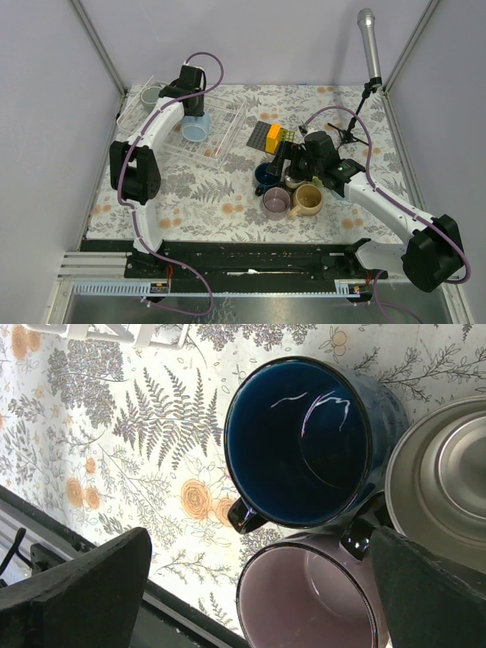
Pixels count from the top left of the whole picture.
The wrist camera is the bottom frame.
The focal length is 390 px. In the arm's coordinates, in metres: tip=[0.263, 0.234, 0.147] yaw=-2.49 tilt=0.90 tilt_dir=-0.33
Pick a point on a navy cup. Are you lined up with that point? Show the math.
Navy cup: at (299, 443)
Where the gripper would land if it went straight down: (327, 507)
Error right in the image: about -0.058 m
Error up in the image: about 0.028 m
Image right, in the arm's axes = (cos(yaw), sin(yaw)) = (cos(-2.49), sin(-2.49)) = (-0.795, -0.606)
Image up, in the arm's axes = (-sin(yaw), cos(yaw)) = (0.606, -0.795)
Move = error right * image right + error up * image up = -0.058 * (-0.795, -0.606) + 0.028 * (0.606, -0.795) = (0.063, 0.013) m
Goal = tip + move = (0.263, 0.234) + (0.063, 0.013) = (0.326, 0.247) m
Length of the move = sqrt(0.063^2 + 0.013^2) = 0.064 m
Lined up (within 0.02 m)? 0.064 >= 0.02, so no
